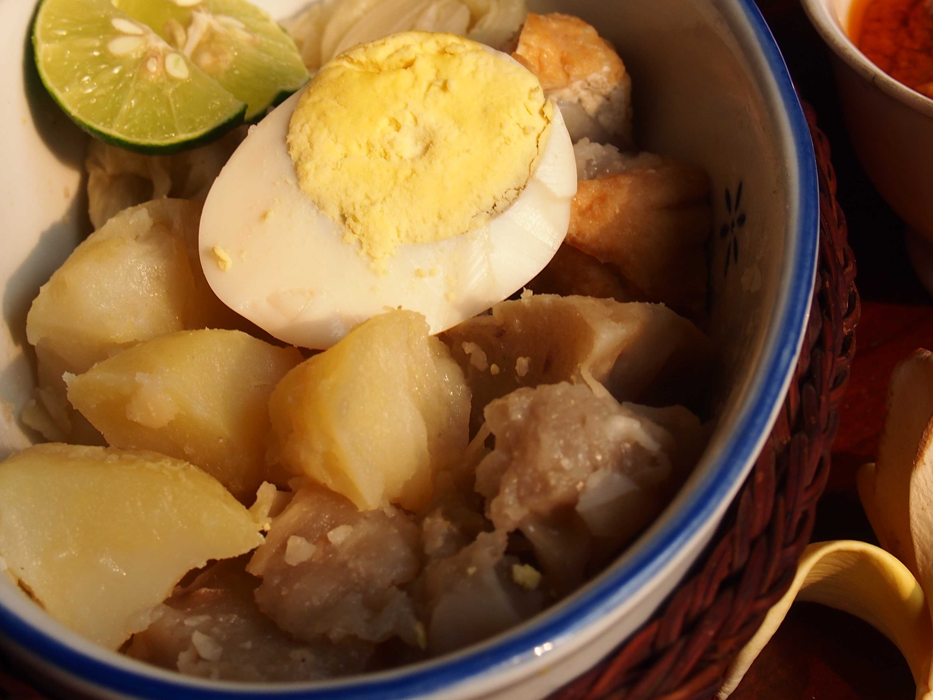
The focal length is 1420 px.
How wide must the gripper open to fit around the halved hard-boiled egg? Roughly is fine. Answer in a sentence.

I'd estimate 4 centimeters.

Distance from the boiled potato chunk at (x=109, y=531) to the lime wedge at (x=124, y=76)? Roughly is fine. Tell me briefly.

Just about 9 centimeters.

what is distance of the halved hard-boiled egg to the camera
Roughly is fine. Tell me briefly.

Close to 22 centimeters.

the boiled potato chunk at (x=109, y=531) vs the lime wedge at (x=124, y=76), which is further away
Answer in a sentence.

The lime wedge is more distant.

